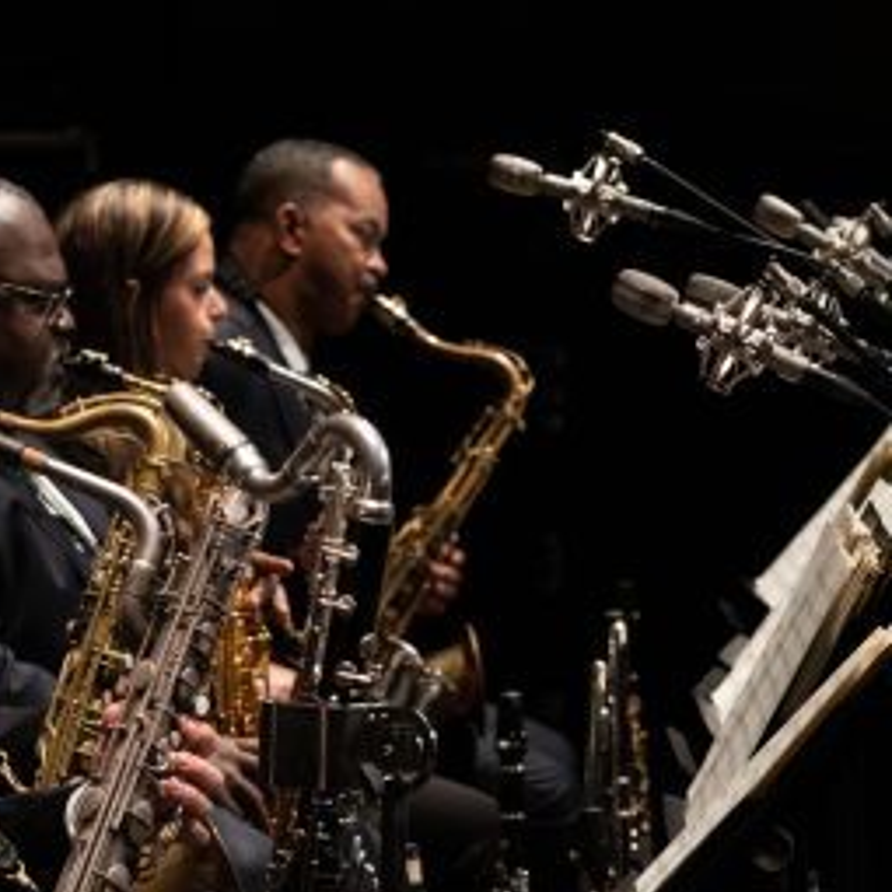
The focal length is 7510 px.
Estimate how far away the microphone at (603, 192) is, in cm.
788.7
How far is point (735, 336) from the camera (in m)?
7.719
